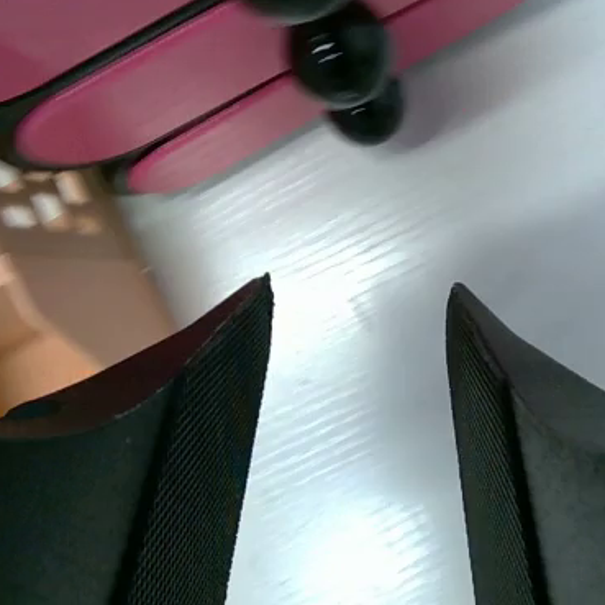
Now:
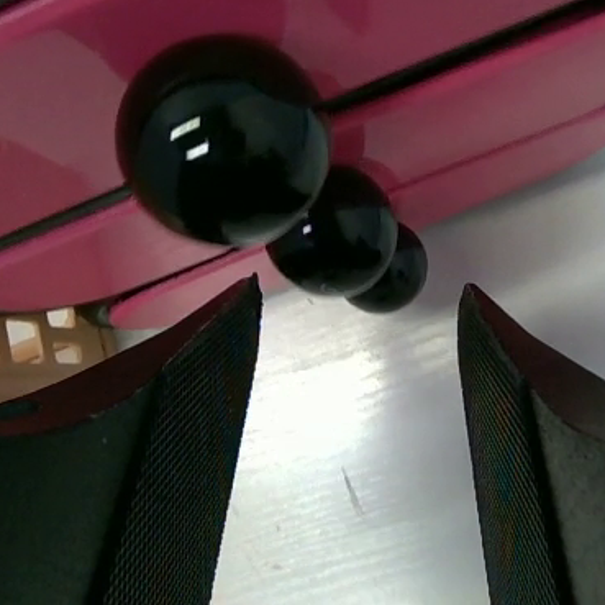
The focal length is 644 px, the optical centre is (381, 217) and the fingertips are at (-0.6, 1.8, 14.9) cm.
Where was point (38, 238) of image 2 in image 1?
[86, 79]
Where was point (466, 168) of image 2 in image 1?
[436, 1]
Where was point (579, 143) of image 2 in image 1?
out of view
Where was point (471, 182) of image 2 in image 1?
[439, 20]
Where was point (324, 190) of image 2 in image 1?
[340, 8]
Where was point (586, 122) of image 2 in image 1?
out of view
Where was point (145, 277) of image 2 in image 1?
[158, 133]
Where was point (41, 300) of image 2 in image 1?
[80, 155]
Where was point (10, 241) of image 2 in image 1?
[67, 81]
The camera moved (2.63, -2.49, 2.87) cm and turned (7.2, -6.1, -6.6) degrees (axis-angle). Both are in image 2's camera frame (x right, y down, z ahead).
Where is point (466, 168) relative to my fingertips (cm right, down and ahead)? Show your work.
In image 1: (436, 1)
Lens distortion: small
With the camera's turn undone = (436, 1) rotated by (-7.2, 6.1, 6.6) degrees = (523, 96)
Disparity in y = 96 - 168 = -72 px
Pixels from centre = 96 - 217 = -121 px
Depth = (focal length * move down - pixels from centre * move ahead) / disparity = (644 * (-2.49) - (-121) * 2.87) / (-72) = (-1603.56 - (-347.27)) / (-72) = -1256.29 / (-72) = 17.4 cm
Right of the camera = (x - centre x) * depth / focal length = (466 - 381) * 17.4 / 644 = 2.3 cm
Down from the camera = (y - centre y) * depth / focal length = (168 - 217) * 17.4 / 644 = -1.3 cm
From the fingertips = (right, down, depth) - fingertips = (2.3, -1.3, 17.4) - (-0.6, 1.8, 14.9) = (2.9, -3.1, 2.5) cm
Would closing now pinch that exact spot? no
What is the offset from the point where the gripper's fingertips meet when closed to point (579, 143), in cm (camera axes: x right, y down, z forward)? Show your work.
In image 1: out of view, so can't triangulate
Depth by eye ~ 19.5 cm
Right of the camera = (x - centre x) * depth / focal length = (579 - 381) * 19.5 / 644 = 6.0 cm
Down from the camera = (y - centre y) * depth / focal length = (143 - 217) * 19.5 / 644 = -2.2 cm
From the fingertips = (right, down, depth) - fingertips = (6.0, -2.2, 19.5) - (-0.6, 1.8, 14.9) = (6.6, -4.0, 4.6) cm
Would closing now pinch that exact spot? no
